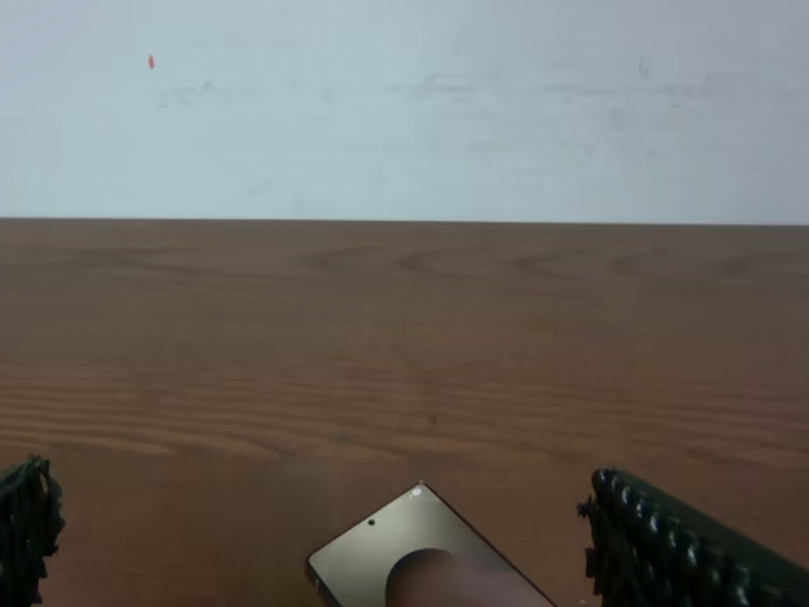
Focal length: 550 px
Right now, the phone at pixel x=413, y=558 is 18 centimetres from the gripper tips.
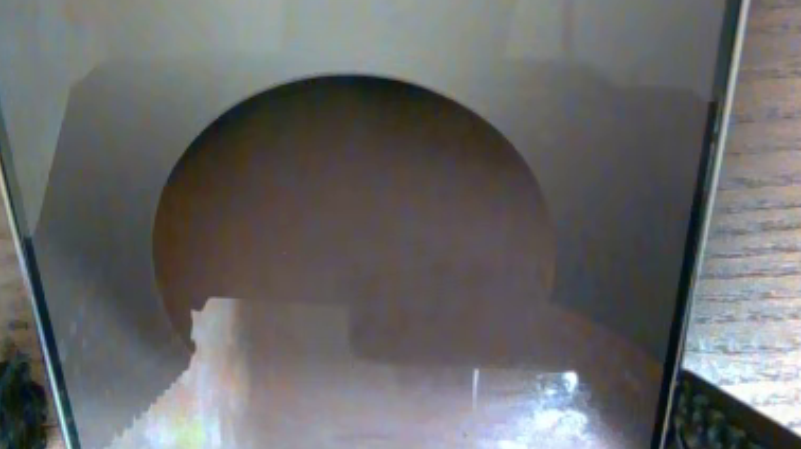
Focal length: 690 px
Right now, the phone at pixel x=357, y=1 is 6 centimetres from the gripper tips.
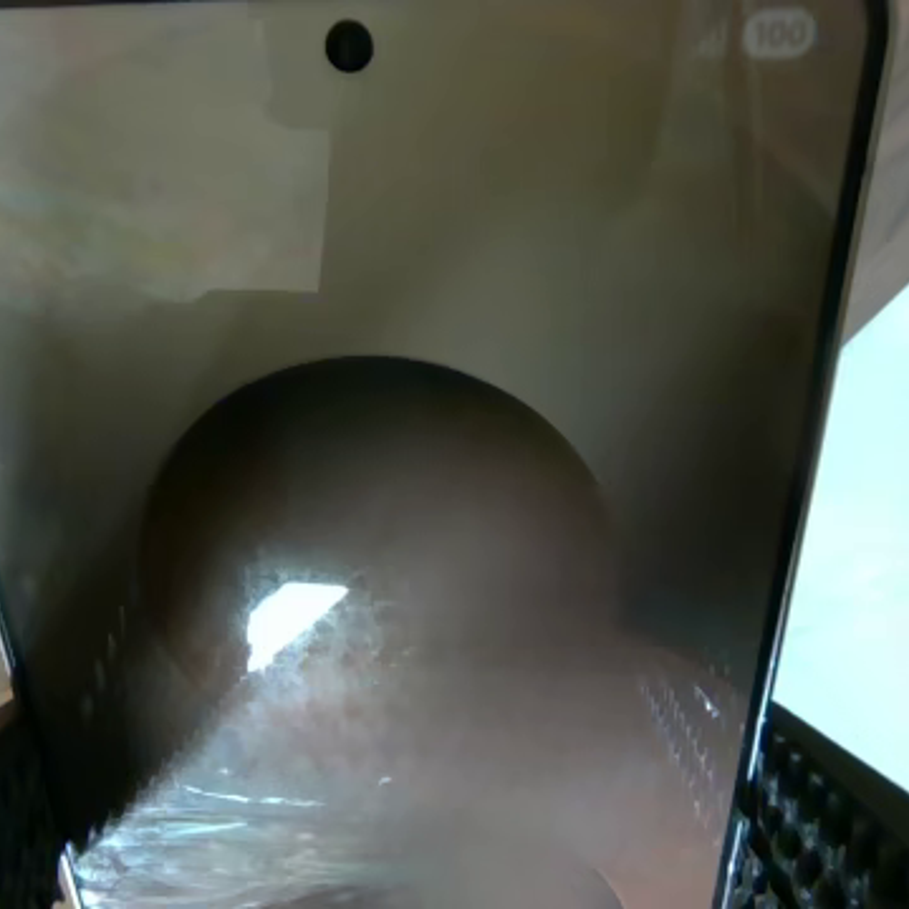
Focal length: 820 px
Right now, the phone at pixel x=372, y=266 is 6 centimetres from the gripper tips.
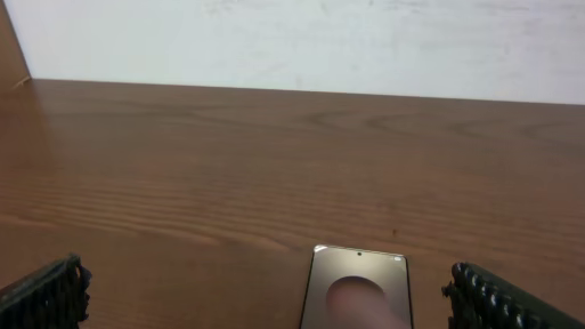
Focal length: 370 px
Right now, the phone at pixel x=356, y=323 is 19 centimetres from the gripper tips.
